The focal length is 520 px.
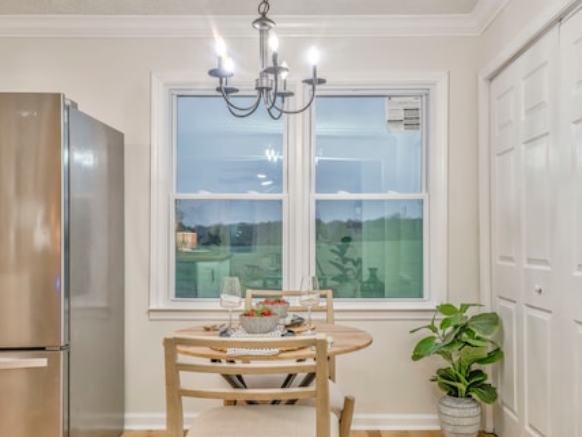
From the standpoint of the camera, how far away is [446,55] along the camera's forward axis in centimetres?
337

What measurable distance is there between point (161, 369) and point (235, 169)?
4.54 feet

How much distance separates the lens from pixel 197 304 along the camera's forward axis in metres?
3.43

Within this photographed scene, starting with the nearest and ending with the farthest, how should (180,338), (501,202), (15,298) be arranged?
(180,338), (15,298), (501,202)

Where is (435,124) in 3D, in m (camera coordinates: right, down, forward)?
(0.95, -0.61, 3.38)

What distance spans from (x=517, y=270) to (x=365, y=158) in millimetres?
1229

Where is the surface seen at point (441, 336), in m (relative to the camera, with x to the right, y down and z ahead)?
(0.90, 0.71, 3.09)

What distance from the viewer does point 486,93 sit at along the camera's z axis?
10.6ft

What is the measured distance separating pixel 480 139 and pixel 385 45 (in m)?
0.86

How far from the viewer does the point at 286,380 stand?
2.32 metres

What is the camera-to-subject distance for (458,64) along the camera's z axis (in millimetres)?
3361

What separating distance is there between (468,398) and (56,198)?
2488mm

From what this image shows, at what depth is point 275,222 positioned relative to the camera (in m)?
3.47

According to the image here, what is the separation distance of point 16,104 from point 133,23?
1155 millimetres

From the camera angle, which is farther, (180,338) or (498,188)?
(498,188)

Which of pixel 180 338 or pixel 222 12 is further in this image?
pixel 222 12

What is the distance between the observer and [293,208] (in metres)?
3.42

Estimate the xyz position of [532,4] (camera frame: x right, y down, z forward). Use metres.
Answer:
(1.19, -1.05, 2.55)

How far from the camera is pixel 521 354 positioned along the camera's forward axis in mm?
2698

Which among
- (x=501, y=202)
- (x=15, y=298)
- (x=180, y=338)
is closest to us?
(x=180, y=338)

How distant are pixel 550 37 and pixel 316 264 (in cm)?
187

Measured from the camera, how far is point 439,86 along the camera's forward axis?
11.0ft
